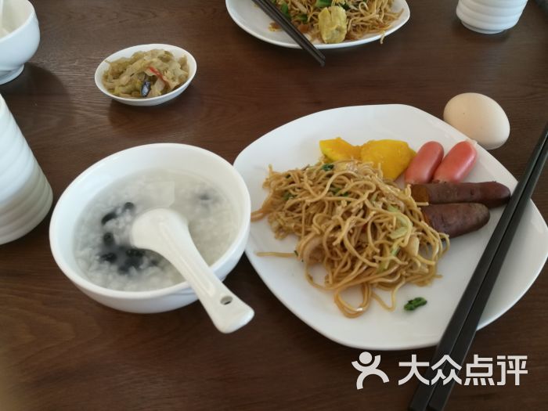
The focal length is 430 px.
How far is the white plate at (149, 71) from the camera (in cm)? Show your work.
Edge pixels: (94, 81), (197, 68)
Physical size ~ 9.8 cm
Apparent size = sqrt((197 - 94)**2 + (81 - 68)**2) = 104 px
Distance = focal length * physical size / apparent size = 430 * 9.8 / 104 = 40.5 cm
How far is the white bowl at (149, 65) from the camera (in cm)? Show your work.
Edge pixels: (94, 74), (195, 74)
Physical size ~ 9.6 cm
Apparent size = 195 - 94 = 101 px
Distance = focal length * physical size / apparent size = 430 * 9.6 / 101 = 40.9 cm
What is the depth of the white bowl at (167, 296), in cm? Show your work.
Edge pixels: (49, 226), (250, 226)
Physical size ~ 13.0 cm
Apparent size = 250 - 49 = 201 px
Distance = focal length * physical size / apparent size = 430 * 13.0 / 201 = 27.8 cm
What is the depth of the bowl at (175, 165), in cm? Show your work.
Edge pixels: (48, 230), (249, 230)
Physical size ~ 13.0 cm
Apparent size = 249 - 48 = 201 px
Distance = focal length * physical size / apparent size = 430 * 13.0 / 201 = 27.8 cm
